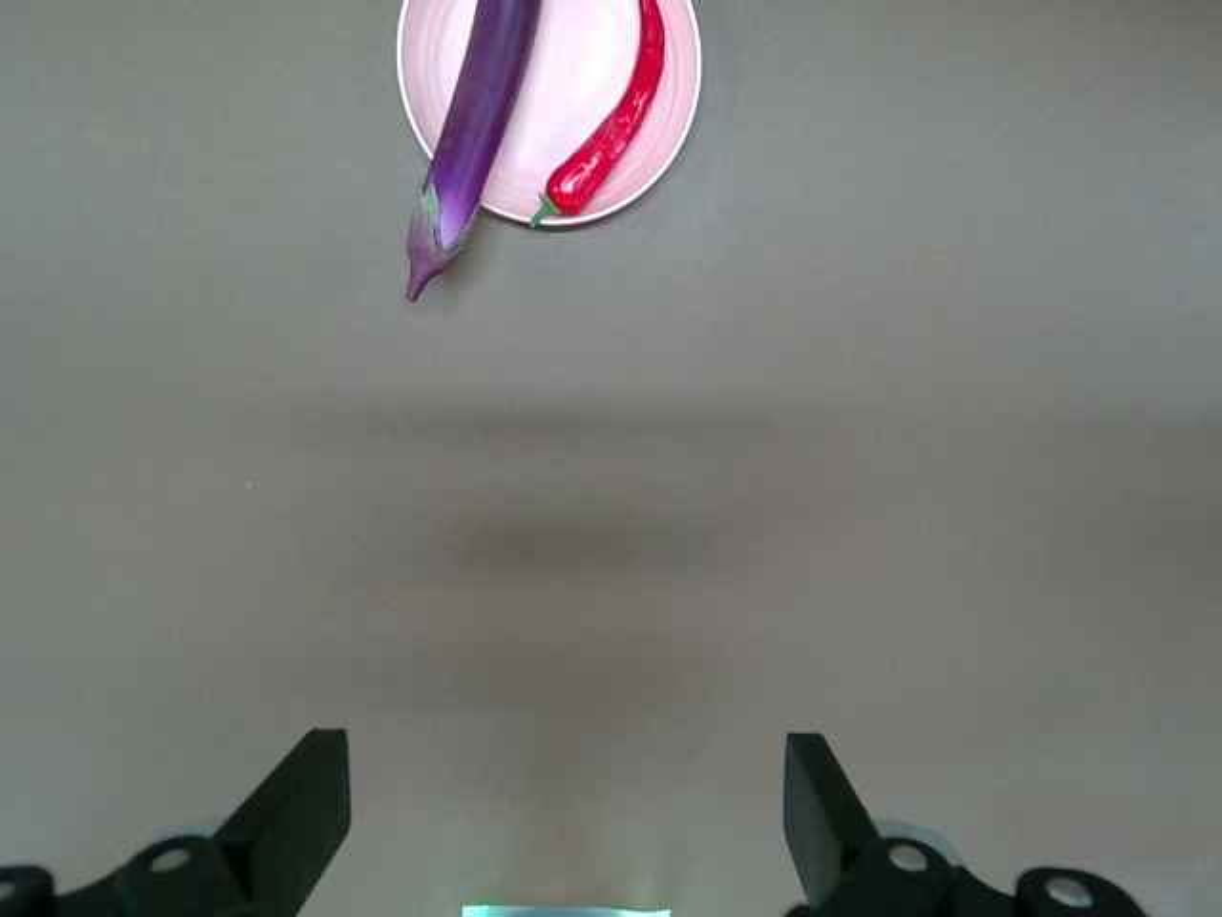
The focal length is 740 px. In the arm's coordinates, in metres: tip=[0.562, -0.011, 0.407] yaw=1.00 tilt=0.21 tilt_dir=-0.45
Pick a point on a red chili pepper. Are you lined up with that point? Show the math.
Red chili pepper: at (615, 125)
Going straight down, the gripper lands at: (587, 393)
Offset right in the picture ≈ 0.025 m
Offset up in the picture ≈ 0.183 m
Picture right, in the arm's axes = (cos(yaw), sin(yaw)) = (cos(1.00), sin(1.00)) = (0.540, 0.841)
Picture up, in the arm's axes = (-sin(yaw), cos(yaw)) = (-0.841, 0.540)
Move = offset right · picture right + offset up · picture up = 0.025 · (0.540, 0.841) + 0.183 · (-0.841, 0.540) = (-0.140, 0.120) m
Goal = tip + move = (0.562, -0.011) + (-0.140, 0.120) = (0.422, 0.109) m
Length of the move = √((-0.140)² + 0.120²) = 0.184 m
Lined up (within 0.02 m)? 0.184 ≥ 0.02, so no
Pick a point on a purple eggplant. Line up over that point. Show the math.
Purple eggplant: at (472, 125)
Going straight down, the gripper lands at: (587, 393)
Offset right in the picture ≈ -0.065 m
Offset up in the picture ≈ 0.181 m
Picture right, in the arm's axes = (cos(yaw), sin(yaw)) = (cos(1.00), sin(1.00)) = (0.540, 0.841)
Picture up, in the arm's axes = (-sin(yaw), cos(yaw)) = (-0.841, 0.540)
Move = offset right · picture right + offset up · picture up = -0.065 · (0.540, 0.841) + 0.181 · (-0.841, 0.540) = (-0.187, 0.043) m
Goal = tip + move = (0.562, -0.011) + (-0.187, 0.043) = (0.375, 0.032) m
Length of the move = √((-0.187)² + 0.043²) = 0.192 m
Lined up before moving (within 0.02 m)? 0.192 ≥ 0.02, so no
